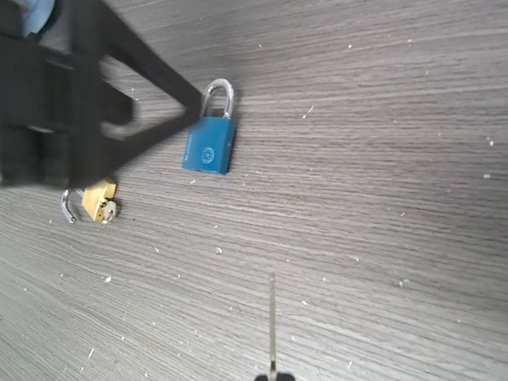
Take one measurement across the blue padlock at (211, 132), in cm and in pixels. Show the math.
True size ~ 6.6 cm
Endpoints: (204, 170), (222, 78)
Apparent size = sqrt((222 - 204)**2 + (170 - 78)**2) = 94 px
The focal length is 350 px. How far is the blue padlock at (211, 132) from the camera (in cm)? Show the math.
Distance from the camera = focal length * true size / apparent size = 350 * 6.6 / 94 = 24.6 cm
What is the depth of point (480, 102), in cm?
16.5
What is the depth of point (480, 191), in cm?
16.0
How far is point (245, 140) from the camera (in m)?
0.24
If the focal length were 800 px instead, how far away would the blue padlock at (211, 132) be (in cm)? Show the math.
Distance from the camera = focal length * true size / apparent size = 800 * 6.6 / 94 = 56.2 cm
